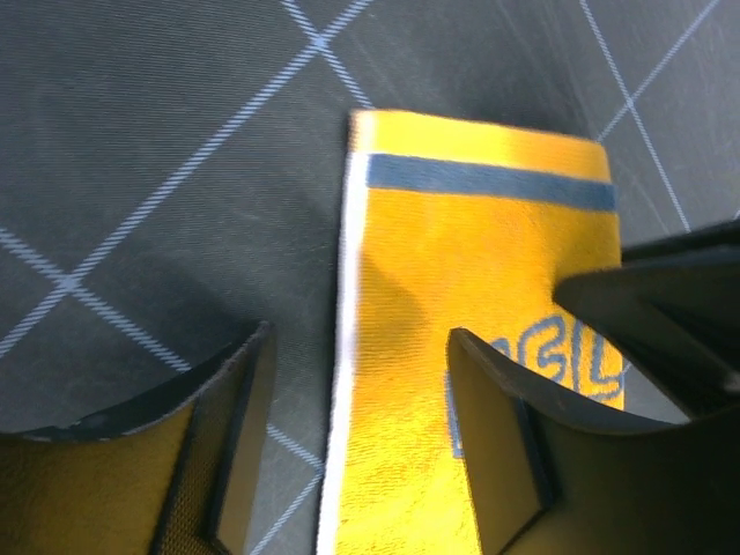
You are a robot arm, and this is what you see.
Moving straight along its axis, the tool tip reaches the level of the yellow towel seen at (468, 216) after 47 millimeters.
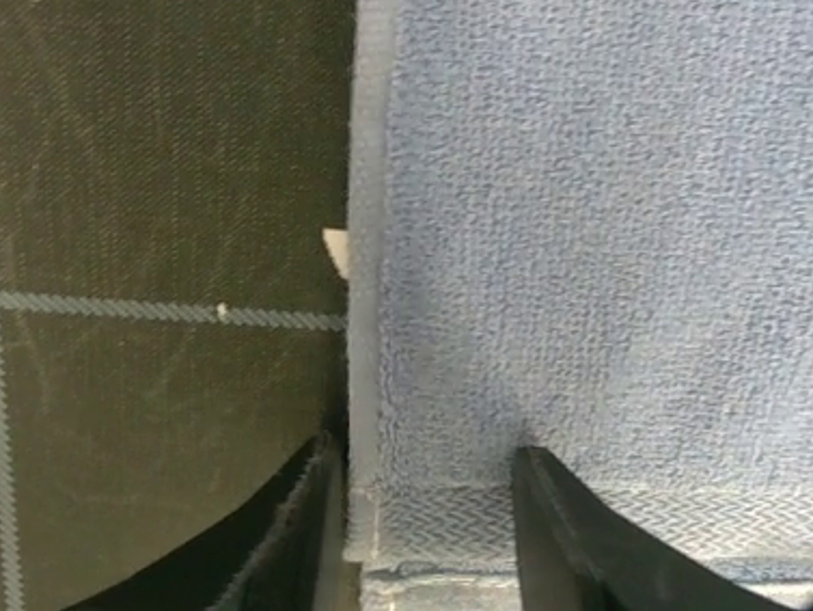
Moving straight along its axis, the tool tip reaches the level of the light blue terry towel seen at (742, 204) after 28 millimeters.
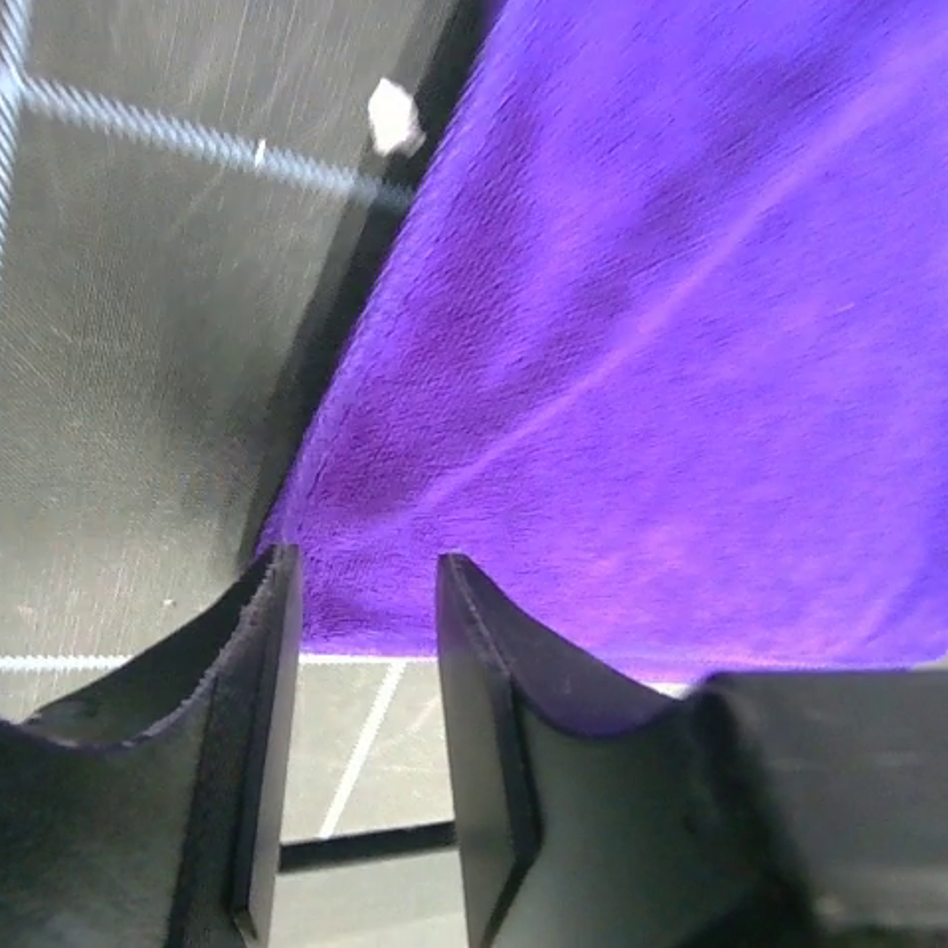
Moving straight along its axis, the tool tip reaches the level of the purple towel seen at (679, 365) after 52 millimeters.
